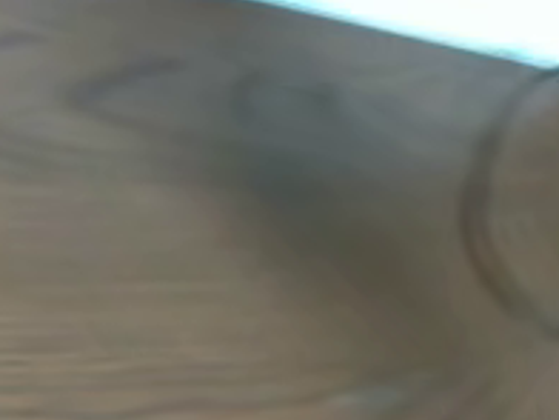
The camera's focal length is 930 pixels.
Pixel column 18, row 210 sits 19.6 in from the camera.
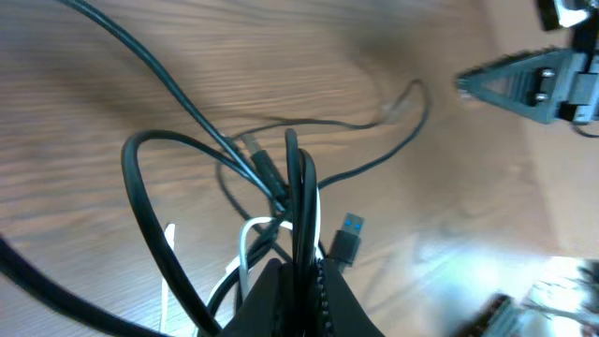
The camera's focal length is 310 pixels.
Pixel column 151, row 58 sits 12.8 in from the camera.
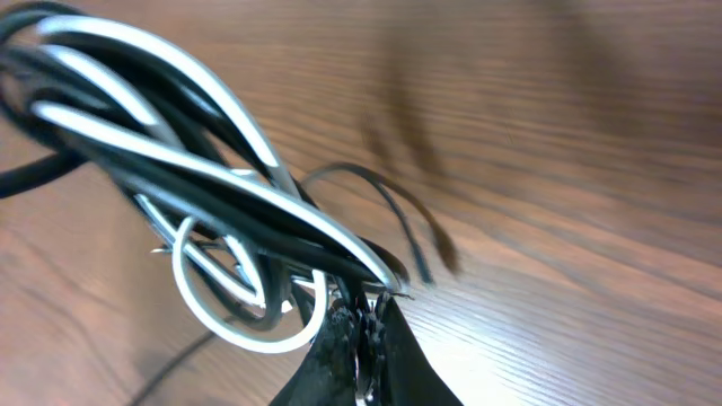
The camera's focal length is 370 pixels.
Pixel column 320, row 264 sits 3.5 in from the camera.
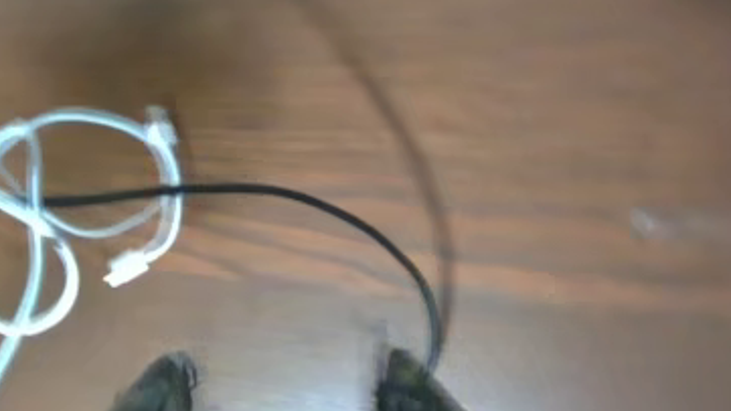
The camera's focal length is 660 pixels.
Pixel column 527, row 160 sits 14.0 in from the camera.
